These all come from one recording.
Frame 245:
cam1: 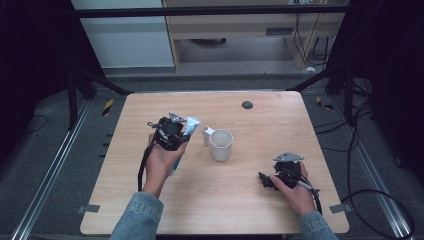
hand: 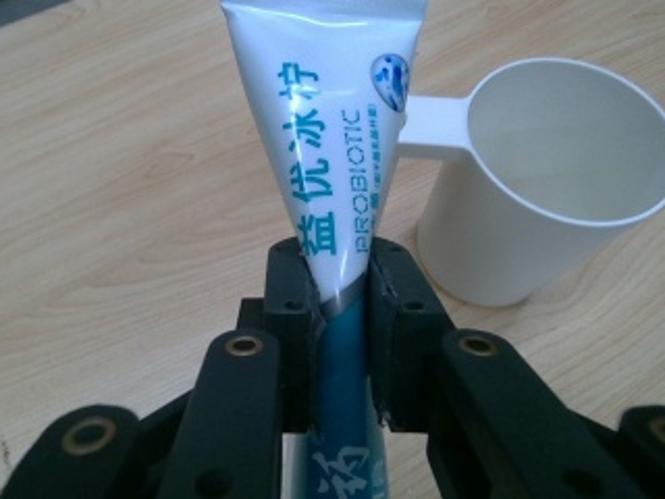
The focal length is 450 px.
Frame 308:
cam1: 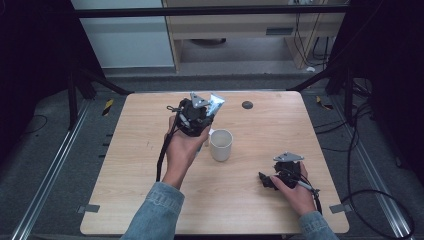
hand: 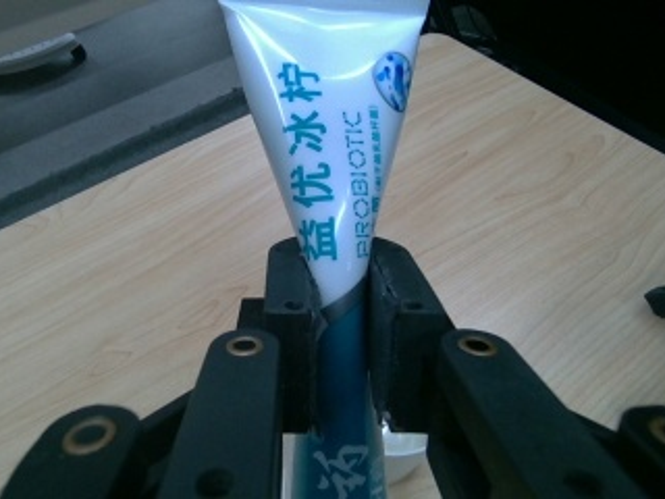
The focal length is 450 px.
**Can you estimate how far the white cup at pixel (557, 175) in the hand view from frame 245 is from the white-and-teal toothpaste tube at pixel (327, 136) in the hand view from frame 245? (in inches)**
6.8

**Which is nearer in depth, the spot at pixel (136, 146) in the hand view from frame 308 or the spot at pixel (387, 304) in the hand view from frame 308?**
spot at pixel (387, 304) in the hand view from frame 308

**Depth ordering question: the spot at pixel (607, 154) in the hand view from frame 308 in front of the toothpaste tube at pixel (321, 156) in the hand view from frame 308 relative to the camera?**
no

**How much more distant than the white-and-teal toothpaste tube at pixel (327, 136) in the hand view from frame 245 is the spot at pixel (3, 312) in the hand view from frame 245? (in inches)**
5.5

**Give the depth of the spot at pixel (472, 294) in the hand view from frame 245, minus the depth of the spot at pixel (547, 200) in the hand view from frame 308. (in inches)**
-6.8

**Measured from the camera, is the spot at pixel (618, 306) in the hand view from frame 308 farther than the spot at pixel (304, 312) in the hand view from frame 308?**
yes

